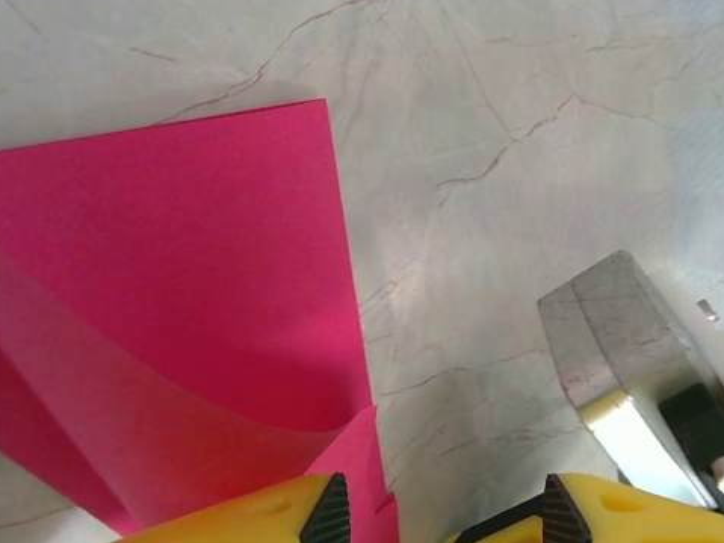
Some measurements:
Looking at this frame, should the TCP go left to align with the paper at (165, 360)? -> Yes.
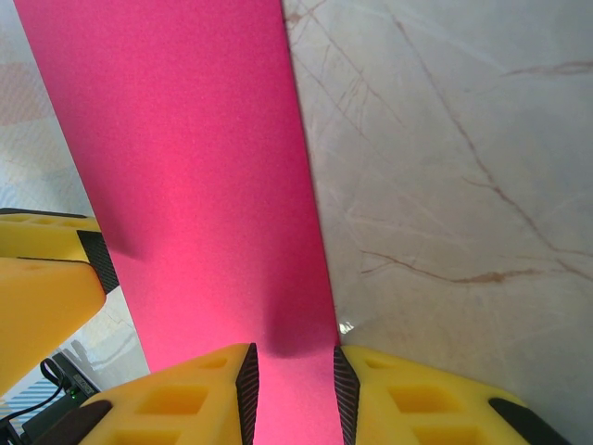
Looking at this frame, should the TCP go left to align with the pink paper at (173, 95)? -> Yes.
